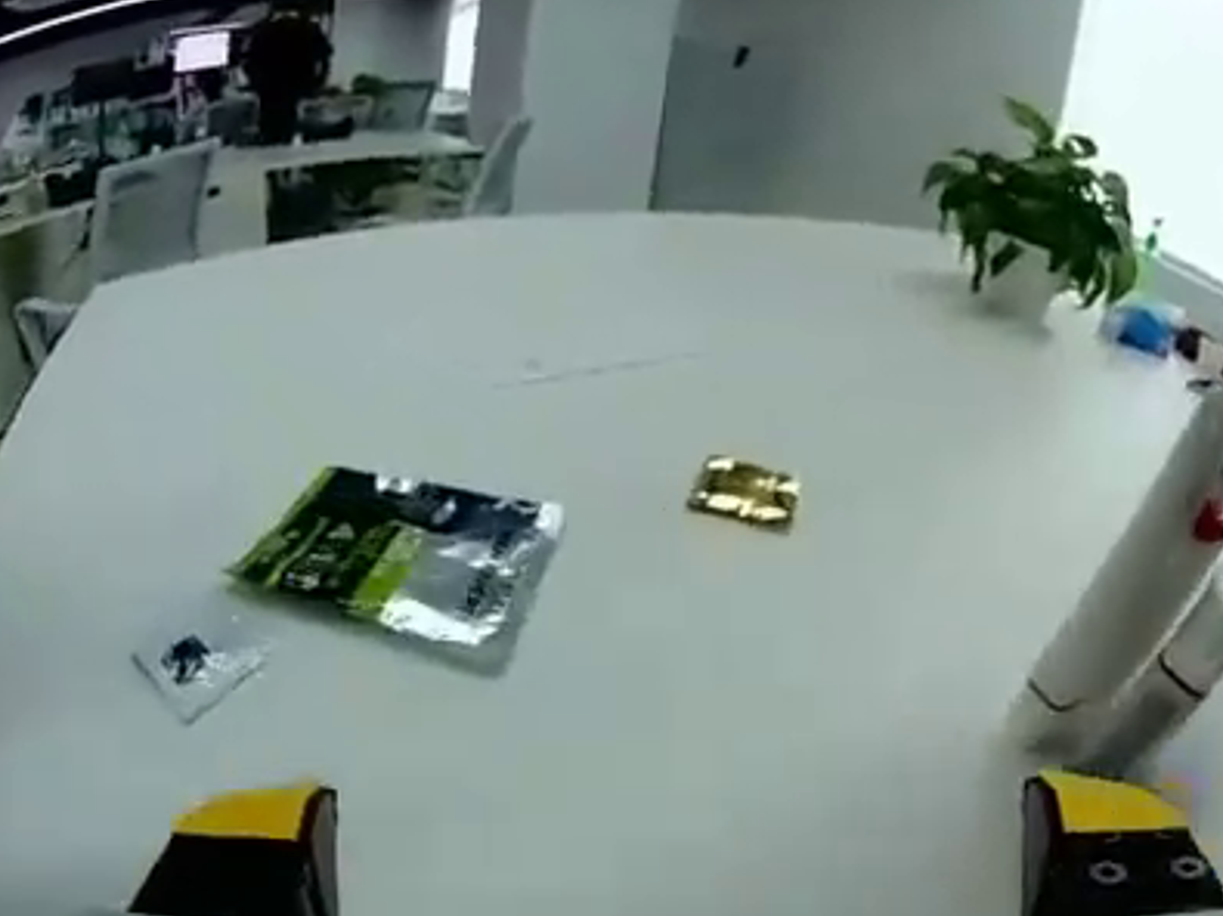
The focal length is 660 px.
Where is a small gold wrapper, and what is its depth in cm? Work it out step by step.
Position in the image: (732, 490)
Opposite edges: (697, 479), (793, 506)
Size in pixels = √((793 - 697)² + (506 - 479)²) = 100 px
Real size ≈ 6.2 cm
Distance = focal length · real size / size in pixels = 660 · 6.2 / 100 = 40.9 cm
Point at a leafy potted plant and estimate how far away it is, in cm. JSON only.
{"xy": [1041, 221], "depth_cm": 82.2}
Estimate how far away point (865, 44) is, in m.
2.441
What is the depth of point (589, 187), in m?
2.835
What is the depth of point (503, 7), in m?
2.319
